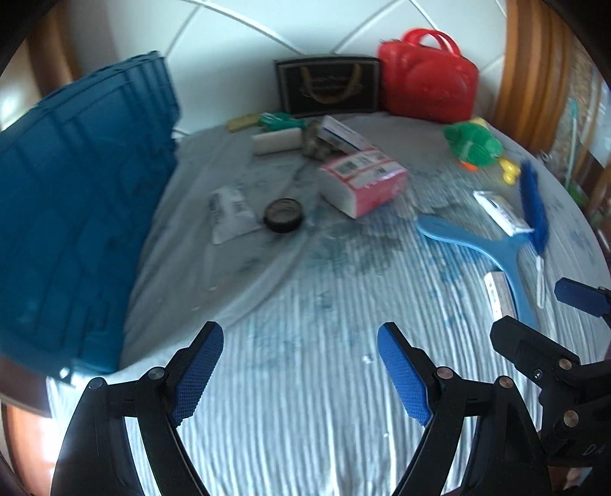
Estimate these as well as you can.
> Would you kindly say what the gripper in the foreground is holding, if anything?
The gripper isn't holding anything.
> From the camera's point of view, is the black round tin at x=283, y=215 or the striped cloth at x=305, y=419 farther away?
The black round tin, by depth.
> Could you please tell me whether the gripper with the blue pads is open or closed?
The gripper is open, with a wide gap between its blue pads.
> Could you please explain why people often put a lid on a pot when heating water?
A lid keeps the heat in, so the water boils sooner.
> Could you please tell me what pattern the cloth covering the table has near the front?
Thin pleat-like stripes
